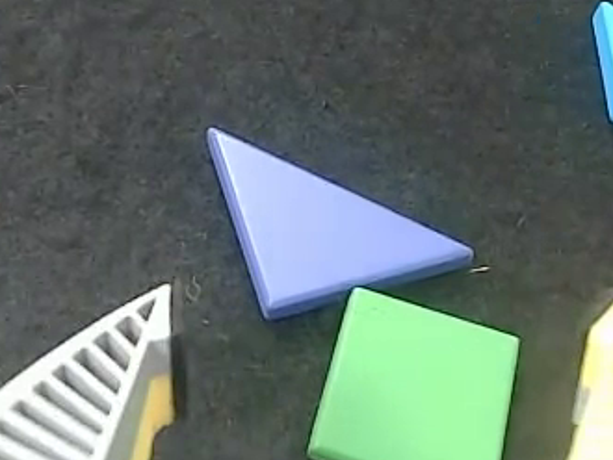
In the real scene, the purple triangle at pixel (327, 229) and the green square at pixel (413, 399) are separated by 3.9 centimeters, point to point.
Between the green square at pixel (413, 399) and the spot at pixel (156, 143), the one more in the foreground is the green square at pixel (413, 399).
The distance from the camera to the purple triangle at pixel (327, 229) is 18.4 centimeters.
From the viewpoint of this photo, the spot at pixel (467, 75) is 21.7 centimeters away.
